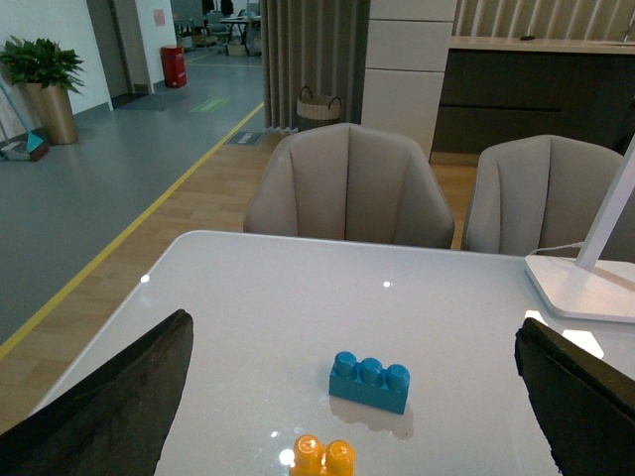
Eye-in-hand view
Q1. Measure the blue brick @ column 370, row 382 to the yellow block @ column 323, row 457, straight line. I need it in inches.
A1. 4.2

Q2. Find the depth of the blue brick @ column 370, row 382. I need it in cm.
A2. 46.1

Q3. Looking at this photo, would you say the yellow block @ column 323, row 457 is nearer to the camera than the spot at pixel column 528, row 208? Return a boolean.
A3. true

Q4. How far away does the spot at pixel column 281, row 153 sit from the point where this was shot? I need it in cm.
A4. 85.9

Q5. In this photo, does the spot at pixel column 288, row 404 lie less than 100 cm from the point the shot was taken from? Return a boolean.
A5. true

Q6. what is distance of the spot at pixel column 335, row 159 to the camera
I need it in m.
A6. 0.862

